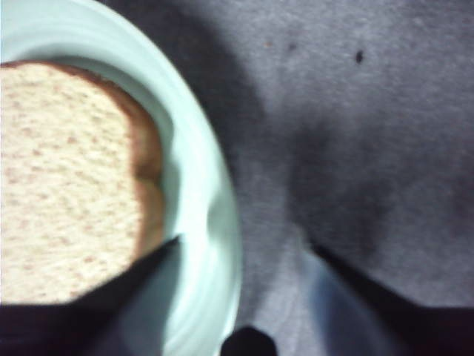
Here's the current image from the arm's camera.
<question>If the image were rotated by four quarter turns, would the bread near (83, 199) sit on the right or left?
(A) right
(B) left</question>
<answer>(B) left</answer>
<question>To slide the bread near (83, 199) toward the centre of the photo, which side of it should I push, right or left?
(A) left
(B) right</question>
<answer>(A) left</answer>
